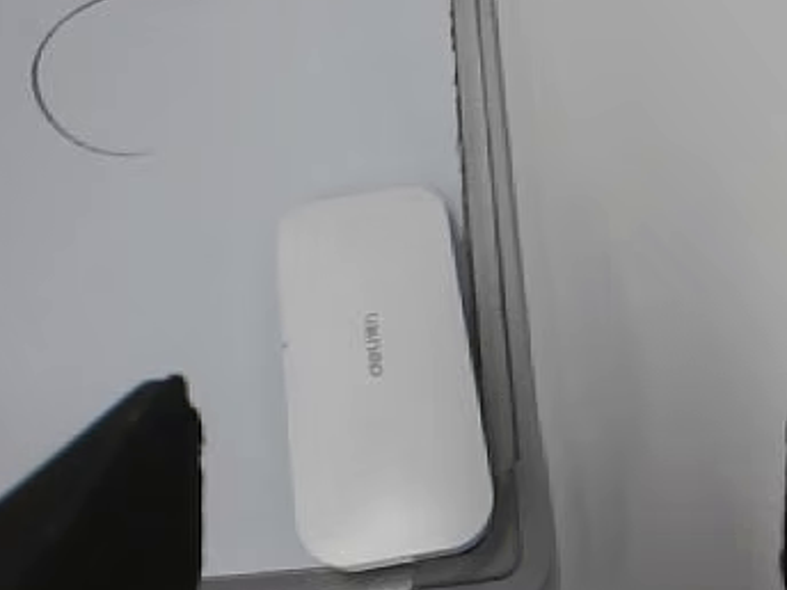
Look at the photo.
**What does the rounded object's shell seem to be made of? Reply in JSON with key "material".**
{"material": "plastic"}

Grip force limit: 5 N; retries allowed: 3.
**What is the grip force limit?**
5 N

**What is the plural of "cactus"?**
The plural of "cactus" is "cacti" or "cactuses".

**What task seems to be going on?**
Probably wiping a whiteboard clean

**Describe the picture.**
A white rounded block with a small grey logo rests near the corner of a grey-framed whiteboard that has a dark curved line on it, with a black gripper part at the lower left.

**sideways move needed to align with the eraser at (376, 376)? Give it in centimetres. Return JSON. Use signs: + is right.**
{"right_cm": -3.1}

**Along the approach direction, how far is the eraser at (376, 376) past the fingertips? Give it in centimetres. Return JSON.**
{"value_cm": 19.0}

